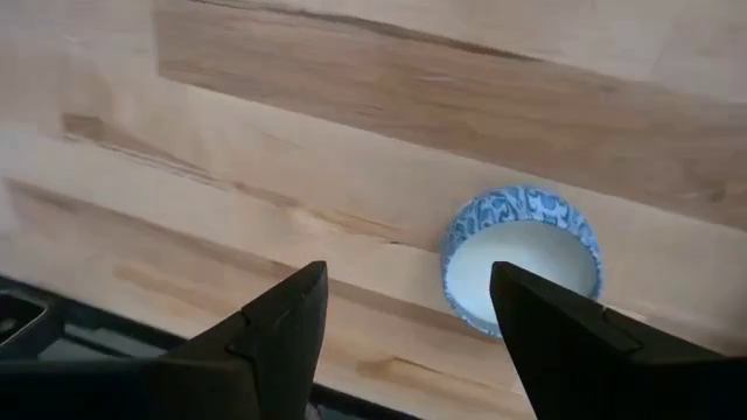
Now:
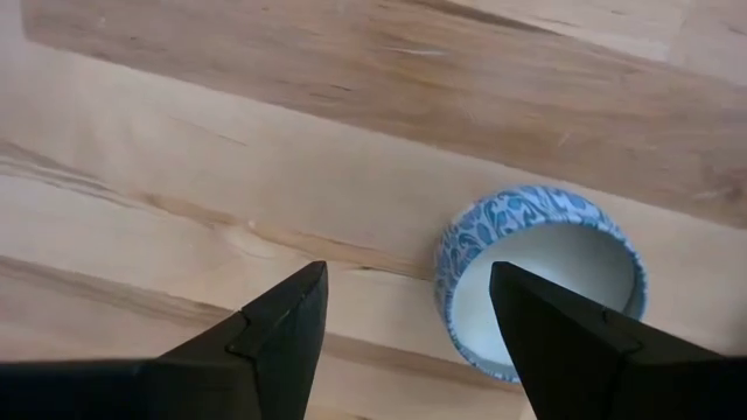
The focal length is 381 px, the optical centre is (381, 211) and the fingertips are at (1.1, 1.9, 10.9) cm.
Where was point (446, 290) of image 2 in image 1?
[439, 264]
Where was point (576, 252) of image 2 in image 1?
[537, 245]
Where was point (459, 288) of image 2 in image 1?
[451, 265]
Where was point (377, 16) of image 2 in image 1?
[400, 53]
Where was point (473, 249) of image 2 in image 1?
[461, 236]
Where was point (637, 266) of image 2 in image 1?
[593, 257]
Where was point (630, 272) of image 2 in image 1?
[589, 261]
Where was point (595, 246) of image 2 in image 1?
[554, 241]
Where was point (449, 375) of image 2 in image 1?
[455, 327]
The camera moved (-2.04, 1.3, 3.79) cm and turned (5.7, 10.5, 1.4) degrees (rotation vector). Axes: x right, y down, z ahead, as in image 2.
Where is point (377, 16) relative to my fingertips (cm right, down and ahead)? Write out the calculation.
In image 1: (400, 53)
Lens distortion: small
With the camera's turn undone = (400, 53) rotated by (-5.7, -10.5, -1.4) degrees = (327, 95)
Disparity in y = 95 - 16 = 79 px
Pixels from centre = 95 - 211 = -116 px
Depth = (focal length * move down - pixels from centre * move ahead) / disparity = (381 * 1.3 - (-116) * 3.79) / 79 = (495.3 - (-439.64)) / 79 = 934.94 / 79 = 11.8 cm
Right of the camera = (x - centre x) * depth / focal length = (377 - 381) * 11.8 / 381 = -0.1 cm
Down from the camera = (y - centre y) * depth / focal length = (16 - 211) * 11.8 / 381 = -6.0 cm
Offset = (right, down, depth) - fingertips = (-0.1, -6.0, 11.8) - (1.1, 1.9, 10.9) = (-1.2, -7.9, 0.9) cm
Between the fingers? no
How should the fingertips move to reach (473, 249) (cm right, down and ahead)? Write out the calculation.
In image 1: (461, 236)
Lens distortion: small
With the camera's turn undone = (461, 236) rotated by (-5.7, -10.5, -1.4) degrees = (392, 272)
Disparity in x = 392 - 473 = -81 px
Pixels from centre = 392 - 381 = 11 px
Depth = (focal length * move right - pixels from centre * move ahead) / disparity = (381 * (-2.04) - 11 * 3.79) / (-81) = (-777.24 - 41.69) / (-81) = -818.93 / (-81) = 10.1 cm
Right of the camera = (x - centre x) * depth / focal length = (473 - 381) * 10.1 / 381 = 2.4 cm
Down from the camera = (y - centre y) * depth / focal length = (249 - 211) * 10.1 / 381 = 1.0 cm
Offset = (right, down, depth) - fingertips = (2.4, 1.0, 10.1) - (1.1, 1.9, 10.9) = (1.3, -0.9, -0.8) cm
Between the fingers? maybe
